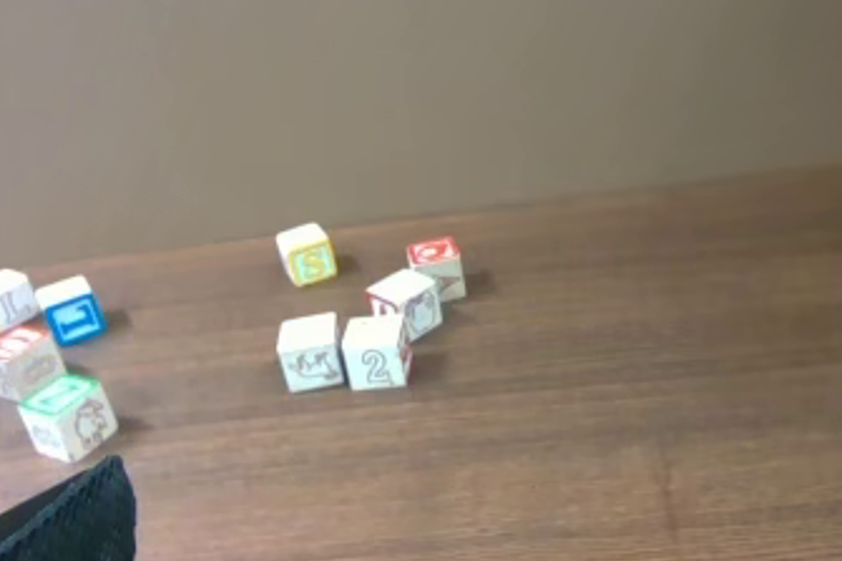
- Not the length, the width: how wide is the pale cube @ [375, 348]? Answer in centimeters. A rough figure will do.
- 3 cm
